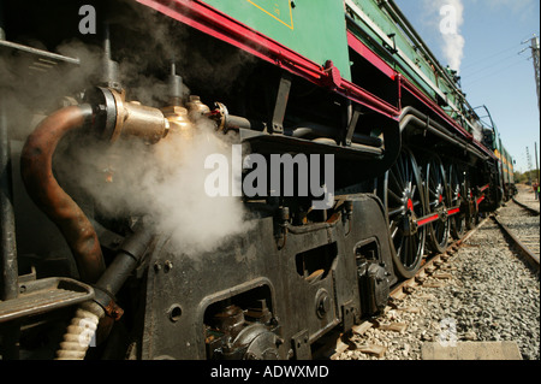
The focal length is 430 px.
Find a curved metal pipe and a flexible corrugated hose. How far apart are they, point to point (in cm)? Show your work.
Curved metal pipe: at (57, 194), depth ~ 136.6 cm
Flexible corrugated hose: at (81, 332), depth ~ 136.0 cm
Difference in the image plane ~ 44.2 cm
Depth difference = 136.6 - 136.0 = 0.6 cm
Straight-line distance = sqrt(difference in the image plane**2 + depth difference**2) = sqrt(44.2**2 + 0.6**2) = 44.2 cm
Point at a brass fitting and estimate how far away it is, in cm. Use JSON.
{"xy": [137, 120], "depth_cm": 152.7}
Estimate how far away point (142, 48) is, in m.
1.787
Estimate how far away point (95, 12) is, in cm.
149.8
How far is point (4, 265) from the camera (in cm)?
127.3
